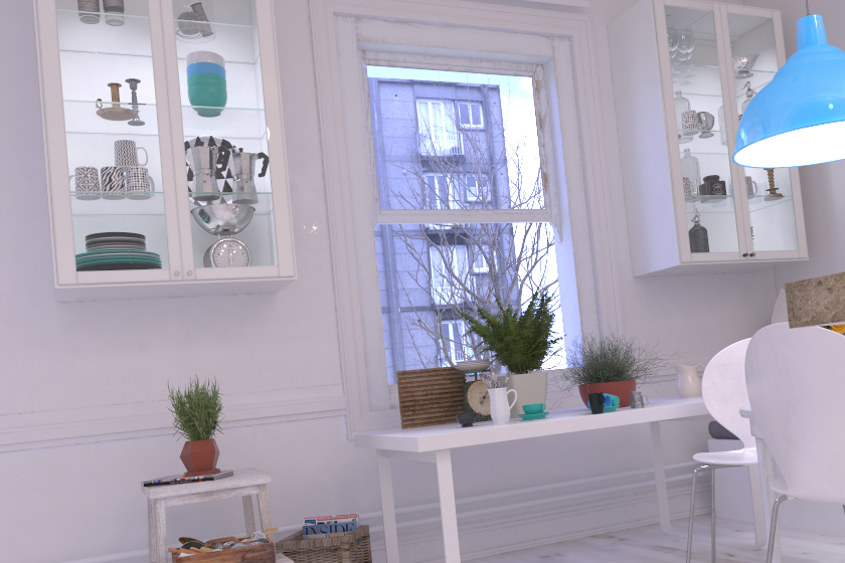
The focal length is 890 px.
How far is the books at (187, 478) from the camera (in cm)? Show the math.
Opposite edges: (142, 483), (233, 474)
Physical span ≈ 31.7 cm
Apparent span = √((233 − 142)² + (483 − 474)²) = 91 px
Distance from the camera = focal length × physical span ÷ apparent span = 890 × 31.7 ÷ 91 = 310.0 cm
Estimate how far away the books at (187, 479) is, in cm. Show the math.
Opposite edges: (142, 483), (233, 473)
Physical span ≈ 31.9 cm
Apparent span = √((233 − 142)² + (483 − 473)²) = 92 px
Distance from the camera = focal length × physical span ÷ apparent span = 890 × 31.9 ÷ 92 = 308.6 cm
